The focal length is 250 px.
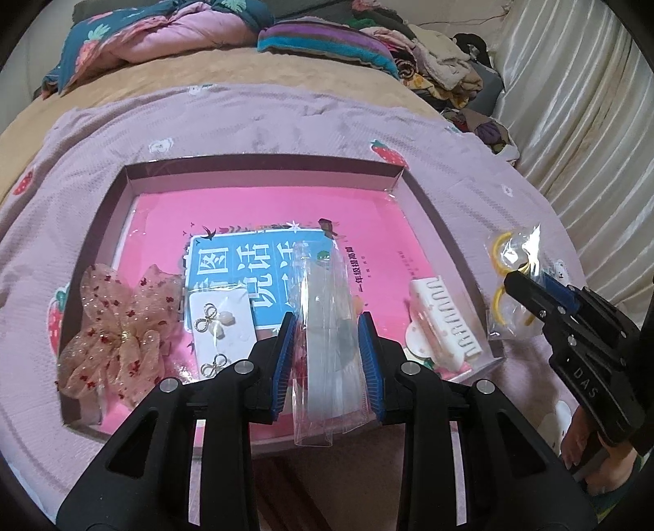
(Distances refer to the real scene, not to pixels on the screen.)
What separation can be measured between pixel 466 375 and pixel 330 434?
0.10 meters

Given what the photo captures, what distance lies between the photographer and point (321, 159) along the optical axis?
237 mm

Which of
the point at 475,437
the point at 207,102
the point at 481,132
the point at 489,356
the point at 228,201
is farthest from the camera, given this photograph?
the point at 481,132

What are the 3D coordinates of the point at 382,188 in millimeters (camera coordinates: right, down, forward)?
(64, -83, 277)

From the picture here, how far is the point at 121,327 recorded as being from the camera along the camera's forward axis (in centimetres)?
10.8

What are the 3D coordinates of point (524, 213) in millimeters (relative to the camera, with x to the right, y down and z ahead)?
(371, -88, 358)

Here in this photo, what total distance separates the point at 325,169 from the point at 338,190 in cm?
2.8

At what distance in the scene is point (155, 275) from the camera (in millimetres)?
132

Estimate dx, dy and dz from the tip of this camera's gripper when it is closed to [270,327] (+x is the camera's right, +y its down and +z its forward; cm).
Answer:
(-3.7, 1.0, 3.1)

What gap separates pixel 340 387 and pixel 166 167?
23.1 cm

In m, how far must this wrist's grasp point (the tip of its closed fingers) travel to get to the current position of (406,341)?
0.08

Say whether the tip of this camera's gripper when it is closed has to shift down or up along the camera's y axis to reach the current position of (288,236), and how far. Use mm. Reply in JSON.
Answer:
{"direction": "up", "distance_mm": 55}

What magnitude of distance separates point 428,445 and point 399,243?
207 mm

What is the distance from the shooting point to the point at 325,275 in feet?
0.40

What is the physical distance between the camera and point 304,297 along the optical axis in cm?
11.5

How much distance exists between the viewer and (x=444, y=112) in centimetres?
126.8

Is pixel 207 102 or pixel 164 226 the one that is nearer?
pixel 164 226

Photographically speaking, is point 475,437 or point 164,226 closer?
point 475,437

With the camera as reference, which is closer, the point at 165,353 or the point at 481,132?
the point at 165,353

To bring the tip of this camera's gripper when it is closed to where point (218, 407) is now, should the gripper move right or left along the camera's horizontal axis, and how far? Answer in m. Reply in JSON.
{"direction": "left", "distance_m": 0.030}

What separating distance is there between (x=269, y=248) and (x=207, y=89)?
0.38m

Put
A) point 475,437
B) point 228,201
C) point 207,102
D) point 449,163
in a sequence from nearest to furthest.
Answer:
point 475,437, point 228,201, point 207,102, point 449,163

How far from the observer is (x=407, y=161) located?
33.5cm

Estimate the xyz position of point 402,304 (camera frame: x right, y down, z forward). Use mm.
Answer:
(62, 36, 197)

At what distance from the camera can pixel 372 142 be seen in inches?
13.50

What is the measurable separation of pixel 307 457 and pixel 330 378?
71mm

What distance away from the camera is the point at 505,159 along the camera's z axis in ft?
3.58
